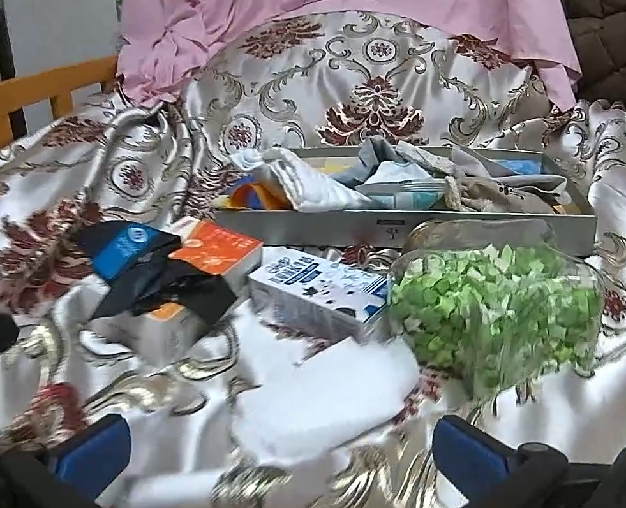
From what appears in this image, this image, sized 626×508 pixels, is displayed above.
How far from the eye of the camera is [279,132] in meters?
0.697

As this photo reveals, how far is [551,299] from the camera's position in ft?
0.843

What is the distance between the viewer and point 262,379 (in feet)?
0.922

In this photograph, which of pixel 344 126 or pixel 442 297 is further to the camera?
pixel 344 126

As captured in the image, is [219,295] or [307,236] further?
[307,236]

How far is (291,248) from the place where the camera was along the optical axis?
0.440 meters

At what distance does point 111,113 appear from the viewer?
0.772m

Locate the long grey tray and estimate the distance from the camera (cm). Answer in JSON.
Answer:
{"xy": [404, 229], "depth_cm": 40.2}

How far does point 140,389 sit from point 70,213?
0.768ft

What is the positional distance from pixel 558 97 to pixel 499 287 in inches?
25.21

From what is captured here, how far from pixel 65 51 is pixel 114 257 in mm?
1406

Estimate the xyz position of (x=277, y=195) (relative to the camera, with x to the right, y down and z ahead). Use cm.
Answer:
(-3.3, -5.7, 45.5)

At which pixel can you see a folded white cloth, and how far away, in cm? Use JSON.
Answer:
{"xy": [328, 391], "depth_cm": 26.4}

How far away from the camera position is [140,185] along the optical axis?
543 mm

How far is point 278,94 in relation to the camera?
72.8 centimetres

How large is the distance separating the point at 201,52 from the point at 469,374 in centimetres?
99.7

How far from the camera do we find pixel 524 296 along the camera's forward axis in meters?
0.265

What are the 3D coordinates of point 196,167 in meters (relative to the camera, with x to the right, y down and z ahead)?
(-0.151, -0.116, 0.605)
